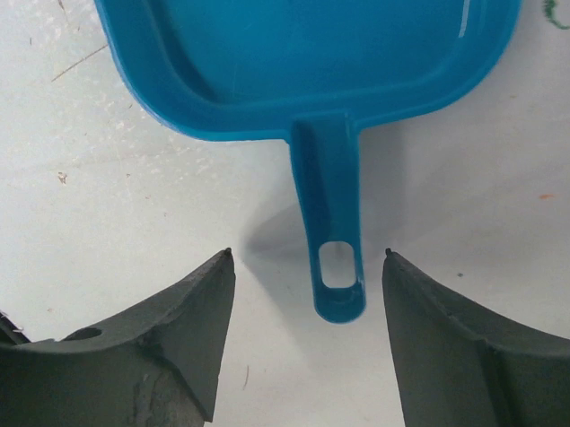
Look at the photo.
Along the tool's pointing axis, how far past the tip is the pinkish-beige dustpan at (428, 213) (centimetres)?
not found
